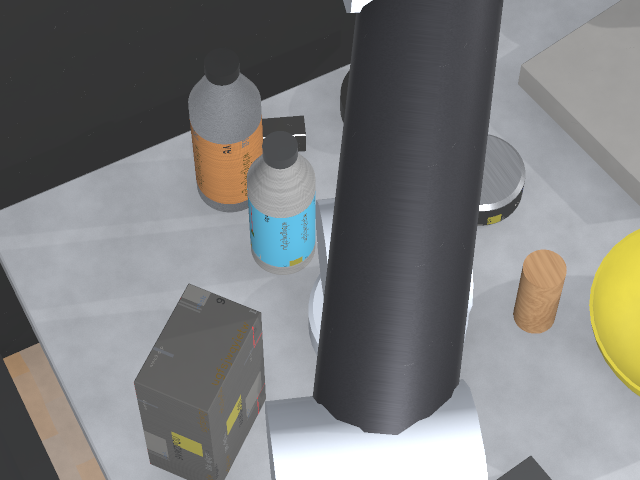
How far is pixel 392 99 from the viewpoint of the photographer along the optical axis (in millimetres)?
987

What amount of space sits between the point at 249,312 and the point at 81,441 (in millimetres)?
896

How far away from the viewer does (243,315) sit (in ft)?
4.640

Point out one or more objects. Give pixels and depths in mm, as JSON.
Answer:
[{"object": "bottle", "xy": [224, 131], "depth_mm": 1537}]

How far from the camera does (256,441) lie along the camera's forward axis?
60.51 inches

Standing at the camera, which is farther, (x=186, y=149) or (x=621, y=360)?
(x=186, y=149)

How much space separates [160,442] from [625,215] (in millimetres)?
492

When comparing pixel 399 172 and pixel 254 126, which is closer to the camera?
pixel 399 172

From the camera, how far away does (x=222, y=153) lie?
156.7 cm

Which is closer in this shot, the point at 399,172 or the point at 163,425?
the point at 399,172

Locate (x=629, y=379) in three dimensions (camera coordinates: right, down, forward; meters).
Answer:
(0.260, 0.117, 1.493)

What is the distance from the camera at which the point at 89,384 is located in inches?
61.57

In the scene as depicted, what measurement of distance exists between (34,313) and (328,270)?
2.076 feet

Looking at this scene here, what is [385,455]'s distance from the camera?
0.983 m

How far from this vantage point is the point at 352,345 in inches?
39.19

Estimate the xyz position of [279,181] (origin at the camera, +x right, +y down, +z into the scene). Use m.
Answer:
(-0.034, -0.049, 1.504)

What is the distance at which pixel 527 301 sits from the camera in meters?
1.547

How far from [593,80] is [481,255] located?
20.8 cm
